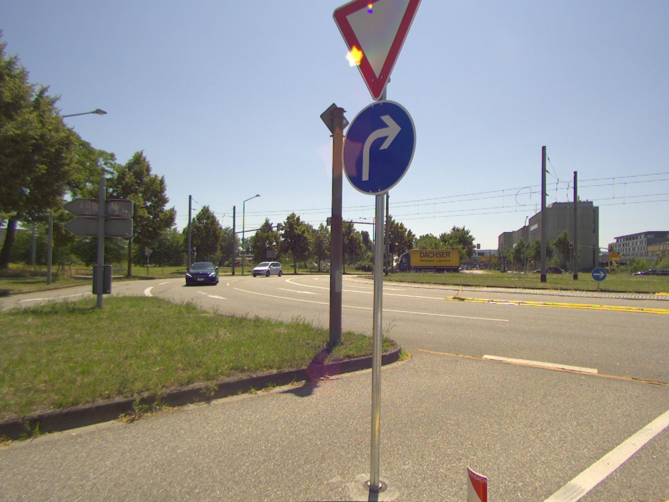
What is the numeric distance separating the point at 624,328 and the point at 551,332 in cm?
200

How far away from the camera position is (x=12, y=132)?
17.3 metres

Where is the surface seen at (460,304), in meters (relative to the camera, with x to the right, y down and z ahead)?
(4.08, 1.64, 13.10)

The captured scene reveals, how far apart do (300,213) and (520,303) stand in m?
54.9

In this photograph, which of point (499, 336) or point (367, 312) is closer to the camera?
point (499, 336)

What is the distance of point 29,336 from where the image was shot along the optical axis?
697 cm

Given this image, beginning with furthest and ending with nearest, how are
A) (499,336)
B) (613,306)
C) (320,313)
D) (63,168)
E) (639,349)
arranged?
(63,168)
(613,306)
(320,313)
(499,336)
(639,349)

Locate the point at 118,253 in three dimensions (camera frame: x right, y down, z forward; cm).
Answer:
(-4187, 53, 8125)

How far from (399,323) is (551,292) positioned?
10623 millimetres

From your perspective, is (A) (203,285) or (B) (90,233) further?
(A) (203,285)

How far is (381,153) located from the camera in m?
2.73

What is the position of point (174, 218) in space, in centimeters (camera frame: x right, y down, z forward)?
(-1511, -296, 3957)

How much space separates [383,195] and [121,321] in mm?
7884

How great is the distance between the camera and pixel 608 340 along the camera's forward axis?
7405mm

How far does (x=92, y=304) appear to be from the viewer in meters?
11.4

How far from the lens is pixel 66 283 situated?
2414 centimetres

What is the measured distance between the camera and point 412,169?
8.35 feet

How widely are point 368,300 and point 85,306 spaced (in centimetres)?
853

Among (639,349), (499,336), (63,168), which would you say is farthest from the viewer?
(63,168)

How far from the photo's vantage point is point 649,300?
1417cm

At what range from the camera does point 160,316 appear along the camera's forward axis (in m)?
9.28

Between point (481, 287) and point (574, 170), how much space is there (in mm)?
20762

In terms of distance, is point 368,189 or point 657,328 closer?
point 368,189
